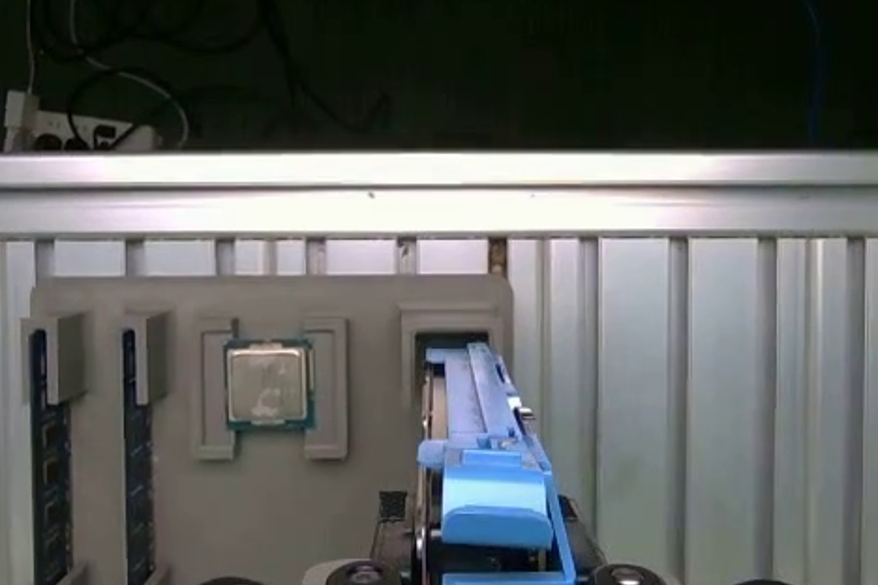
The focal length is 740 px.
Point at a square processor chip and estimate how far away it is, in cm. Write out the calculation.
Location: (267, 383)
Edges: (267, 341), (269, 427)
Size in the image = √((269 - 267)² + (427 - 341)²) = 86 px
Physical size ≈ 3.6 cm
Depth = focal length × physical size / size in the image = 740 × 3.6 / 86 = 31.0 cm
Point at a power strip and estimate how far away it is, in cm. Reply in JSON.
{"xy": [87, 126], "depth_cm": 113.3}
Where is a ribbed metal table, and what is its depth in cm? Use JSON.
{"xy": [770, 400], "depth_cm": 33.0}
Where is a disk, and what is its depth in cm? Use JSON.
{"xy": [488, 520], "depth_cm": 12.1}
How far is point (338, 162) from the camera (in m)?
0.33
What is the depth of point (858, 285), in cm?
33.0
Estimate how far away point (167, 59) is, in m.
1.16
